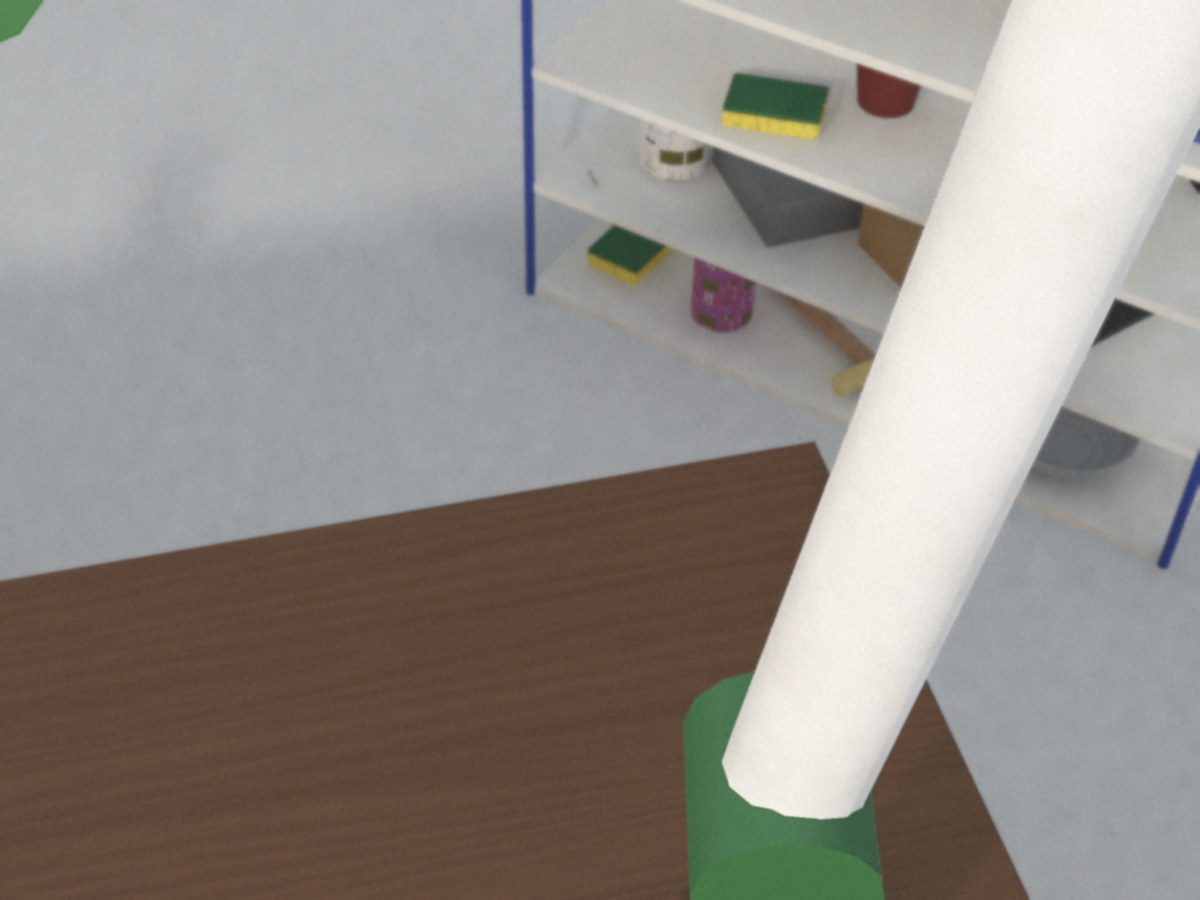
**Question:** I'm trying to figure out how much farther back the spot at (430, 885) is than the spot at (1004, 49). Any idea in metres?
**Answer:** 0.36 meters

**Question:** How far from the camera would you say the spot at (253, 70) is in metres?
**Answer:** 2.48 meters

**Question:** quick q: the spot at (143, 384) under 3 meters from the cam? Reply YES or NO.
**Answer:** YES

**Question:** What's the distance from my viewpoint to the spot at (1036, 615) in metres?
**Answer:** 1.82 meters

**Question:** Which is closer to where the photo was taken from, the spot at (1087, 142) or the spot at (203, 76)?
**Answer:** the spot at (1087, 142)

